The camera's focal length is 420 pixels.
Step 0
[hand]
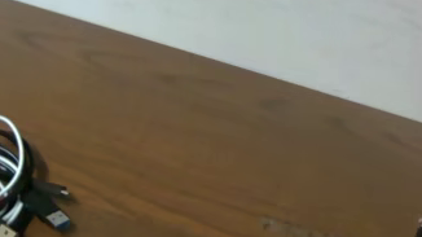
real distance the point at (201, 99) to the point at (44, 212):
26.1 cm
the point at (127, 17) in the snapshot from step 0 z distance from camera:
60.8 cm
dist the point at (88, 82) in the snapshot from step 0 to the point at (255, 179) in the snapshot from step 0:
22.0 cm
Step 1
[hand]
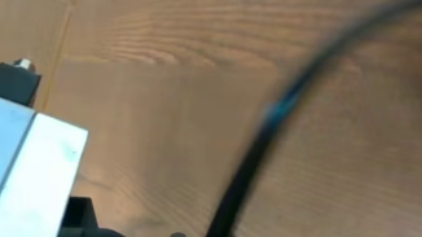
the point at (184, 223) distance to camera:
43.1 cm
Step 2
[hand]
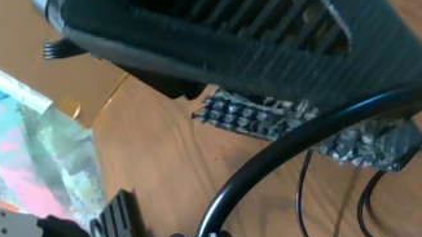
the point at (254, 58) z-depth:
8.4 cm
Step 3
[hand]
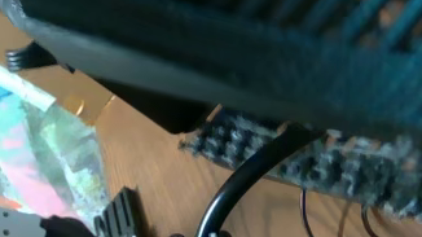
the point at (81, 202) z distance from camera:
107.1 cm
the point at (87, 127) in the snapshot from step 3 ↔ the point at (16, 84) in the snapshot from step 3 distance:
20.1 cm
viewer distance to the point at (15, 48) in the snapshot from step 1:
86.1 cm
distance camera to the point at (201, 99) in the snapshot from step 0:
50.6 cm
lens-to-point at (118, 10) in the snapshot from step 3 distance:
5.6 cm
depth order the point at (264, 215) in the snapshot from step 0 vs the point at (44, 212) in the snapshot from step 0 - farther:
The point at (264, 215) in the snapshot from step 0
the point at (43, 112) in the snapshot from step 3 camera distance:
98.6 cm
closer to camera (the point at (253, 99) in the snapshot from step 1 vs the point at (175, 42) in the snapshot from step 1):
The point at (253, 99) in the snapshot from step 1
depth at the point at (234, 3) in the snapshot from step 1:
45.1 cm
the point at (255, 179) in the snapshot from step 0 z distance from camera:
40.0 cm
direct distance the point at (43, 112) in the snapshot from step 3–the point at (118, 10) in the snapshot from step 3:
100.8 cm
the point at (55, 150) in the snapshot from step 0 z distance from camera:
36.0 cm
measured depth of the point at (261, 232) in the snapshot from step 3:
42.7 cm
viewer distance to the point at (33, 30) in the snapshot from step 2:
88.0 cm
